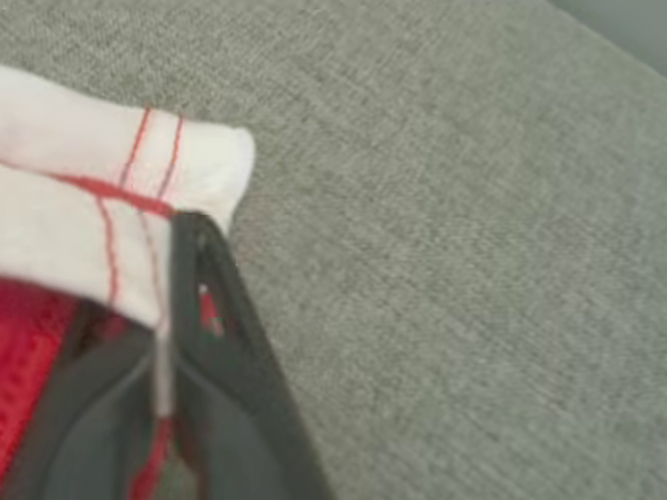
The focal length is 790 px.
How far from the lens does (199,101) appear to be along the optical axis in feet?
0.476

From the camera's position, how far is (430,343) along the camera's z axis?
5.66 inches

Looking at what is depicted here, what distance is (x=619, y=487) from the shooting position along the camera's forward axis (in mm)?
147

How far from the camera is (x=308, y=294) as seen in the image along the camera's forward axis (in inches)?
5.42

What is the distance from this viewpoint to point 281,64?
158 millimetres

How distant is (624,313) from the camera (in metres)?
0.165

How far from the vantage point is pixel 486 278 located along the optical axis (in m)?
0.155

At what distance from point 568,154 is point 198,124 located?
81 millimetres

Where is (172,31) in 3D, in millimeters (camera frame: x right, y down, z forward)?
(-30, -43, 150)

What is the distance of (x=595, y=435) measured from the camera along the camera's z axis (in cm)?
15.0

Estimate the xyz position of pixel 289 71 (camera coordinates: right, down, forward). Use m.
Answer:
(-0.008, -0.035, 0.158)

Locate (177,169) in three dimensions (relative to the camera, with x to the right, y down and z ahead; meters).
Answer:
(-0.025, -0.013, 0.129)

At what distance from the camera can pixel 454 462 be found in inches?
5.37
